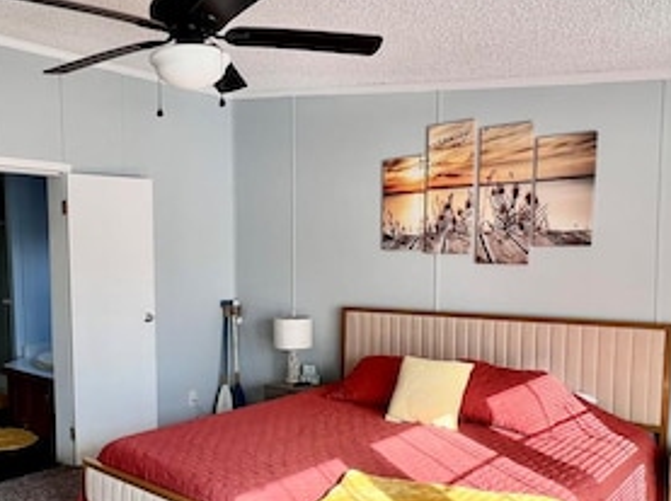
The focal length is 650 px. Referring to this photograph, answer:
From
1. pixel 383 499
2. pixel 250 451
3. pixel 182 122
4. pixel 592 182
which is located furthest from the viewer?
pixel 182 122

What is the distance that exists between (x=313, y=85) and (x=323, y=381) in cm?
220

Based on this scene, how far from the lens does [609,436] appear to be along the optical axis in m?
3.50

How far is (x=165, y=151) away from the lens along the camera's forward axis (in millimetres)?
4807

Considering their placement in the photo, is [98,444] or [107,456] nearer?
[107,456]

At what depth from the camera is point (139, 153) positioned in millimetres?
4613

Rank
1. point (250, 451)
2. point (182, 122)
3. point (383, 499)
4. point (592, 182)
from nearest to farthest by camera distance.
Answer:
point (383, 499) < point (250, 451) < point (592, 182) < point (182, 122)

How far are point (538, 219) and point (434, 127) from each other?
3.05 feet

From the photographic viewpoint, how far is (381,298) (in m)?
4.72

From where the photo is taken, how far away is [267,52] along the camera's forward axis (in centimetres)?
405

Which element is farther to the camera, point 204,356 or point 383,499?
point 204,356

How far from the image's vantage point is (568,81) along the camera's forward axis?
4200mm

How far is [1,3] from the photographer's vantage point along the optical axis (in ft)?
10.5

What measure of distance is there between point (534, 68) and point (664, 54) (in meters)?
0.66

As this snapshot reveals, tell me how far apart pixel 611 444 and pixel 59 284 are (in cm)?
343

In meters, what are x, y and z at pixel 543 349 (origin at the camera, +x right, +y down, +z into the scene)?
(1.25, 0.64, 4.13)

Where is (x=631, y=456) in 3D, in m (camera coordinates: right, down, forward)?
(1.41, 1.03, 3.27)

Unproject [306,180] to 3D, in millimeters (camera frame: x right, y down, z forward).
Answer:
(-258, -507, 4997)

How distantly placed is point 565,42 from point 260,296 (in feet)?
9.04

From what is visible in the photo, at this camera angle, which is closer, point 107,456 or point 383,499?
point 383,499

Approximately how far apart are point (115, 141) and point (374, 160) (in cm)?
183

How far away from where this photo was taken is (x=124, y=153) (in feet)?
14.8

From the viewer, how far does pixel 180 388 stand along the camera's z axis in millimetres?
4905
